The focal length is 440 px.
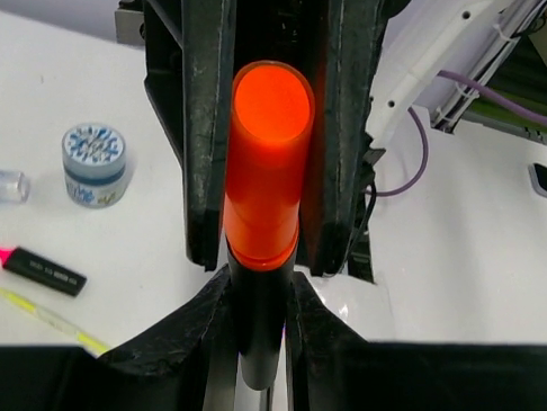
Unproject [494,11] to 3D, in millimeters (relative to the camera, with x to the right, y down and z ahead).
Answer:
(200, -175, 402)

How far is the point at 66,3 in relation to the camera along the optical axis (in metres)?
0.695

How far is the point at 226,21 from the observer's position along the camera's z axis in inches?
3.28

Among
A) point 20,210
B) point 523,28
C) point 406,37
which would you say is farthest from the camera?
point 523,28

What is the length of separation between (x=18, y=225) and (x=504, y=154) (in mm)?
785

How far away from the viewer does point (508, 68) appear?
286.1cm

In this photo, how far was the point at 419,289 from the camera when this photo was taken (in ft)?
1.862

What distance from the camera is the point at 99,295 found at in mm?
444

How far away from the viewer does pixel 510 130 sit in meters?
0.872

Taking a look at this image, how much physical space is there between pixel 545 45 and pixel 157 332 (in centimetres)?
370.5

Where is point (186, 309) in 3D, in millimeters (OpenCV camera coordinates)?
(-20, 24, 102)

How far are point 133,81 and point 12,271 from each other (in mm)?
335

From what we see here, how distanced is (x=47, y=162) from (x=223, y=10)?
1.673ft

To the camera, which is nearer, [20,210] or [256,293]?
[256,293]

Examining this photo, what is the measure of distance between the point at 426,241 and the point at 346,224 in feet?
1.924

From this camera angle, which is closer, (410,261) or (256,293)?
(256,293)

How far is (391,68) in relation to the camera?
44.3cm

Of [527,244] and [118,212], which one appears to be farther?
[527,244]

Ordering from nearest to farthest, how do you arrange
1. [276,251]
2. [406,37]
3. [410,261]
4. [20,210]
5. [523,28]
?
[276,251] → [406,37] → [20,210] → [410,261] → [523,28]

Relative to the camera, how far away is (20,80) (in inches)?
23.32

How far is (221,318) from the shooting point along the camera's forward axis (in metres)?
0.100

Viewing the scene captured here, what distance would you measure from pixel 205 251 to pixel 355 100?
0.126 feet

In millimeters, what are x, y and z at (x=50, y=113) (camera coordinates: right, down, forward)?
(-285, -118, 572)
